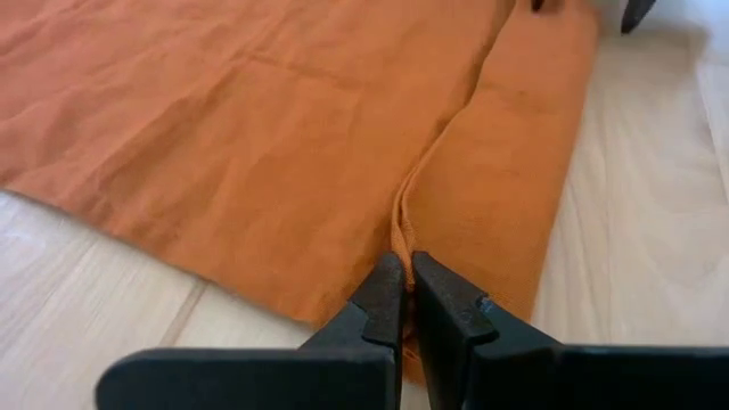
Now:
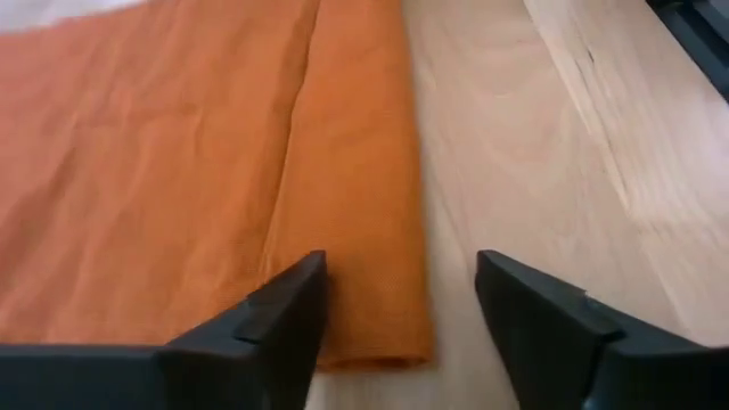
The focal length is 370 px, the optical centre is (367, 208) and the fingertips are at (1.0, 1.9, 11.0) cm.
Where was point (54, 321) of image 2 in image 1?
[187, 230]
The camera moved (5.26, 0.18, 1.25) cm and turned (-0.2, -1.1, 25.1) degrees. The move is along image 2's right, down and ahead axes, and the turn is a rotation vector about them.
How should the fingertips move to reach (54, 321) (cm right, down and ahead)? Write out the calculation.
Match in image 1: (187, 230)
Lens distortion: small
With the camera's turn undone = (187, 230) rotated by (0.2, 1.1, -25.1) degrees = (221, 301)
Disparity in x = 221 − 54 = 167 px
Pixels from centre = 221 − 367 = -146 px
Depth = (focal length × move right − pixels from centre × move ahead) ÷ disparity = (370 × 5.26 − (-146) × 1.25) ÷ 167 = (1946.2 − (-182.5)) ÷ 167 = 2128.7 ÷ 167 = 12.7 cm
Right of the camera ≈ -10.9 cm
Down from the camera ≈ 4.0 cm
Offset = (right, down, depth) − fingertips = (-10.9, 4.0, 12.7) − (1.0, 1.9, 11.0) = (-11.9, 2.1, 1.7) cm
If I closed now, would that point be between the fingertips? no
